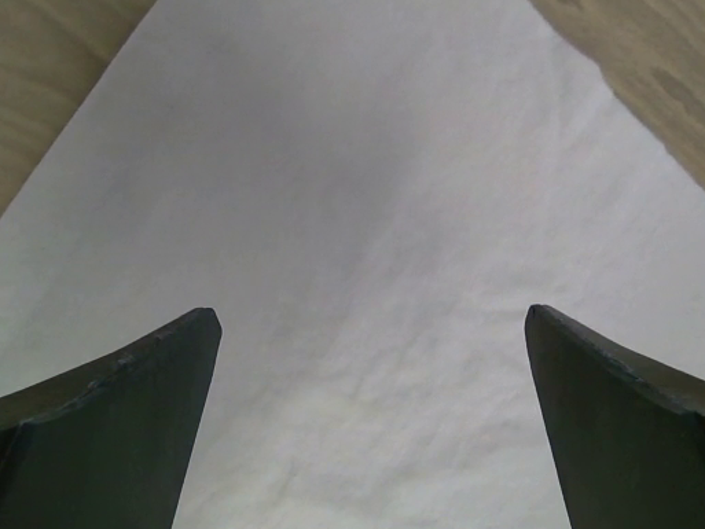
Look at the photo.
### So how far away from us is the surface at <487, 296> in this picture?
226 millimeters

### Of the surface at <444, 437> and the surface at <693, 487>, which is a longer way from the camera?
the surface at <444, 437>

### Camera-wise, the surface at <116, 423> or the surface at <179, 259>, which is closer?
the surface at <116, 423>

